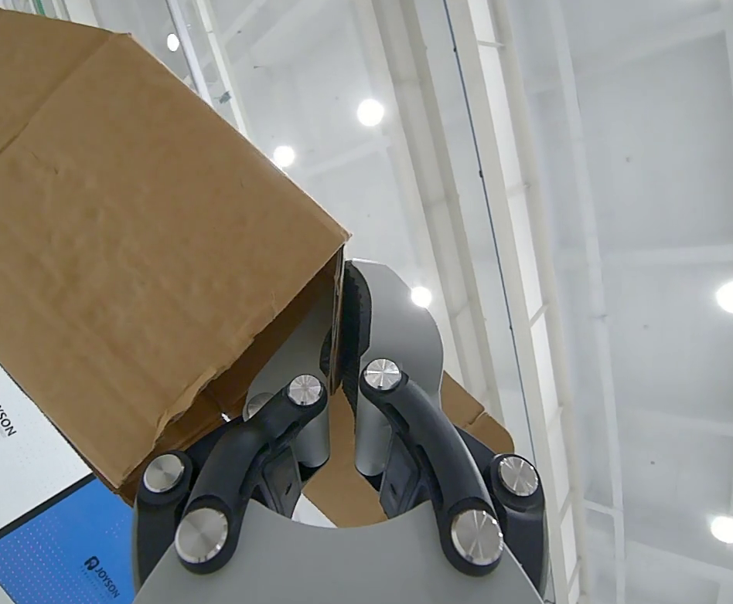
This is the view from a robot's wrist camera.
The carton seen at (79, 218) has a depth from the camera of 0.09 metres.
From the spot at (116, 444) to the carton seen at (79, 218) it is 0.06 metres.
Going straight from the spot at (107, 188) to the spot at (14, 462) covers 3.12 metres.
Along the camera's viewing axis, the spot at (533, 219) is 3.86 metres out.
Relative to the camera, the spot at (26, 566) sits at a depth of 2.19 metres.
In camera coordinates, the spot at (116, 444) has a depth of 0.08 metres.
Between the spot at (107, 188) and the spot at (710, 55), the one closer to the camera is the spot at (107, 188).
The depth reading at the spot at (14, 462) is 2.15 metres.
